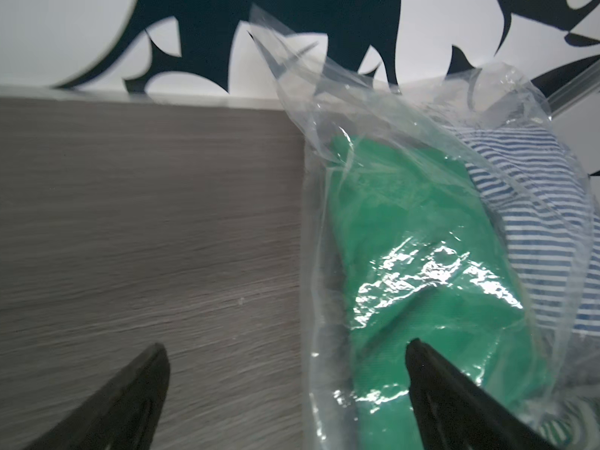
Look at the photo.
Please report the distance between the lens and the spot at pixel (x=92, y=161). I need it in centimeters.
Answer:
22.1
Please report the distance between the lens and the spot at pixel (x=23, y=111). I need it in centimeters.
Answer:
21.7
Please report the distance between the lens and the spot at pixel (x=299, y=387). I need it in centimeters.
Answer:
20.8
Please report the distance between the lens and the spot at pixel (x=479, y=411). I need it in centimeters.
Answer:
6.8
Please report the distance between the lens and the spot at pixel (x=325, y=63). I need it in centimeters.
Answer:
32.9
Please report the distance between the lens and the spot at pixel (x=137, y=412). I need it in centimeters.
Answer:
7.7
